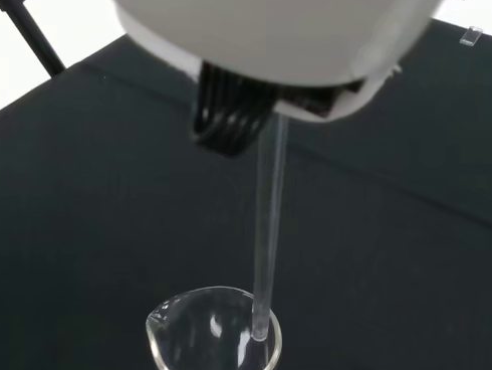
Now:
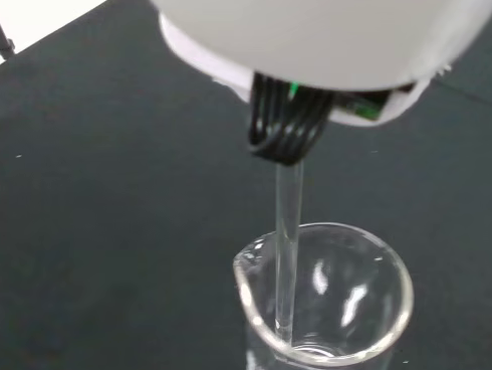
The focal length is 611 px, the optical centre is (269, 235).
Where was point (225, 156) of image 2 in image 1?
[139, 227]
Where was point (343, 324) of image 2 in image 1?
[239, 364]
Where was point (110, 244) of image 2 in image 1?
[39, 312]
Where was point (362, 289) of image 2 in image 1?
[247, 334]
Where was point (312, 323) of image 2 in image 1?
[214, 366]
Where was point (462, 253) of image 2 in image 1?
[338, 299]
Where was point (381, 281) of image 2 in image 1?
[259, 327]
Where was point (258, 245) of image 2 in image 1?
[165, 306]
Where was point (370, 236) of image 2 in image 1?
[248, 294]
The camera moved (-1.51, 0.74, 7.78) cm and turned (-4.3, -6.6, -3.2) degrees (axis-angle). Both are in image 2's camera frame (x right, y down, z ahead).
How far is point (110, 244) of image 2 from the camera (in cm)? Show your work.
Same point in image 1: (39, 312)
Lens distortion: small
With the camera's turn undone = (39, 312) rotated by (4.3, 6.6, 3.2) degrees = (115, 253)
Shift in y = 253 − 244 = 9 px, too small to triangulate
Depth ≈ 38.4 cm
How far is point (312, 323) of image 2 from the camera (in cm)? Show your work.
Same point in image 1: (214, 366)
Lens distortion: small
With the camera's turn undone = (214, 366) rotated by (4.3, 6.6, 3.2) degrees = (279, 317)
Shift in x = 279 − 312 = -33 px
Pixels from centre = 279 − 269 = 10 px
Depth = (focal length × move right − pixels from centre × move ahead) / shift = (611 × (-1.51) − 10 × 7.78) / (-33) = (-922.61 − 77.8) / (-33) = -1000.41 / (-33) = 30.3 cm
